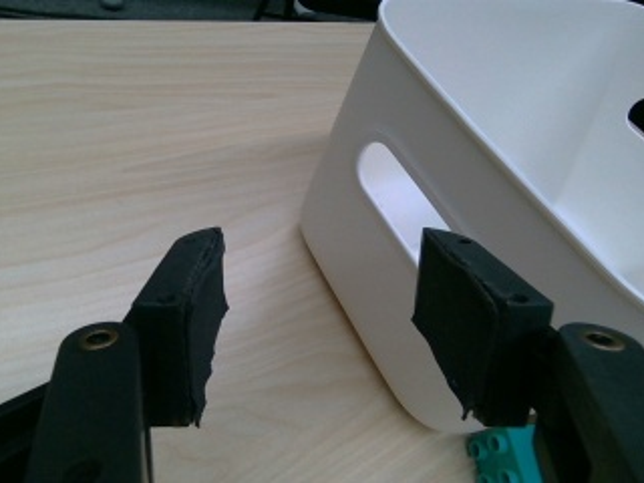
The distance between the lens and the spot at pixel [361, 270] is 0.228 metres.
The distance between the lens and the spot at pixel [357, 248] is 0.227 metres.
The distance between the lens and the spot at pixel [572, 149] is 0.367 metres.
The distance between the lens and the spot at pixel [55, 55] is 0.317 metres.
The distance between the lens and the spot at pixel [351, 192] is 0.220 metres.
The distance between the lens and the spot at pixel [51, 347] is 0.202 metres.
